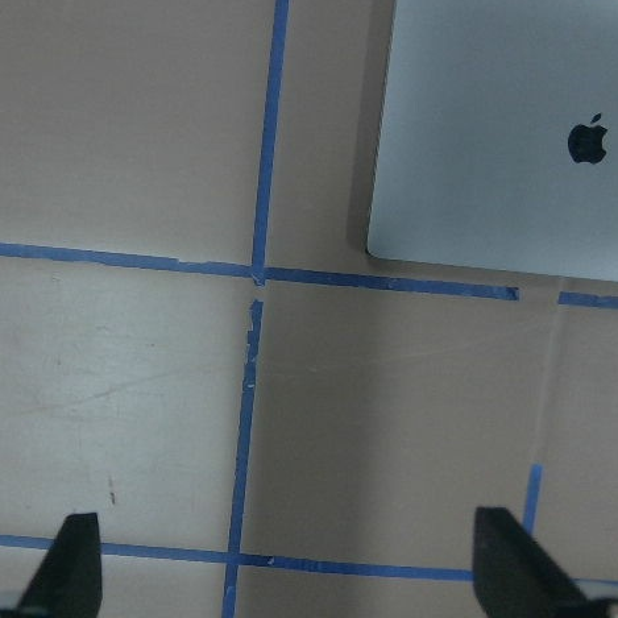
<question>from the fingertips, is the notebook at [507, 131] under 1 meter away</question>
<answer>yes</answer>
